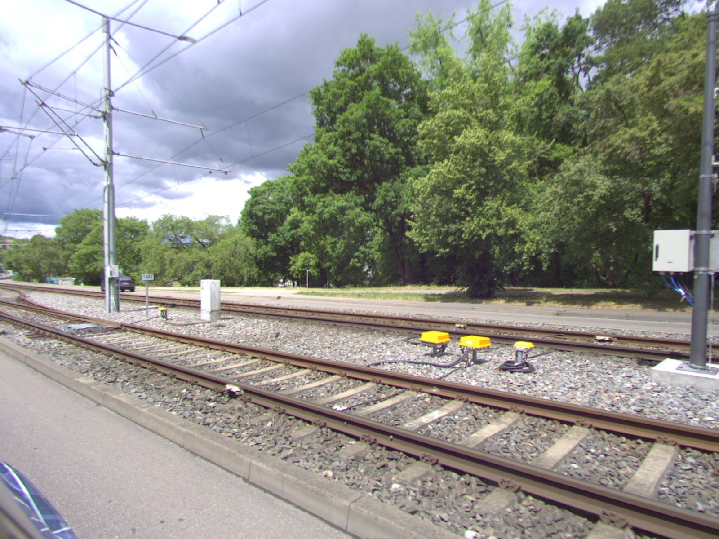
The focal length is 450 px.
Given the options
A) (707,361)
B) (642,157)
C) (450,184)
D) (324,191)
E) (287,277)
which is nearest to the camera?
(707,361)

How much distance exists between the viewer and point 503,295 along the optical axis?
66.4 feet

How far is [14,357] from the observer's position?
8588 millimetres

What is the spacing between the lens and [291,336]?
1004cm

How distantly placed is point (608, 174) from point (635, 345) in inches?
378

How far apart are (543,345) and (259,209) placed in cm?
5956

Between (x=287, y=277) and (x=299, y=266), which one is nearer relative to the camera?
(x=299, y=266)

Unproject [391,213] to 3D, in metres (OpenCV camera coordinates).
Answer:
(2.10, -3.52, 28.96)

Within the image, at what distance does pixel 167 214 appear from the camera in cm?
5930

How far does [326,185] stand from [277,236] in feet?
119

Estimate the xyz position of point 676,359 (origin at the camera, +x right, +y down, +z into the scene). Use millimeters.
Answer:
(4526, 1249, 6201)

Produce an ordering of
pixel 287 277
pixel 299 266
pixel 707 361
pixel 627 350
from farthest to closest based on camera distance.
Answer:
pixel 287 277, pixel 299 266, pixel 627 350, pixel 707 361

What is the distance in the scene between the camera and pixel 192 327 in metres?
12.0

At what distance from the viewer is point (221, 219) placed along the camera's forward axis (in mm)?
65741

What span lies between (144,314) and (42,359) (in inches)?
377

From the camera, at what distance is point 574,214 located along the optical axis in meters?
15.7

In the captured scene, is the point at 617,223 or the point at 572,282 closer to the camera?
the point at 617,223

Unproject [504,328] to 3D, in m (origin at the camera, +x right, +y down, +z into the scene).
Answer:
(3.24, 1.27, 9.84)

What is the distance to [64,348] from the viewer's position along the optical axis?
939 cm

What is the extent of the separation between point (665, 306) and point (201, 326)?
45.7 ft

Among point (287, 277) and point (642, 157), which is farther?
point (287, 277)

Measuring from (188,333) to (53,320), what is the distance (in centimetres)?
808

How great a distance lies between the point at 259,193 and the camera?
2560 inches
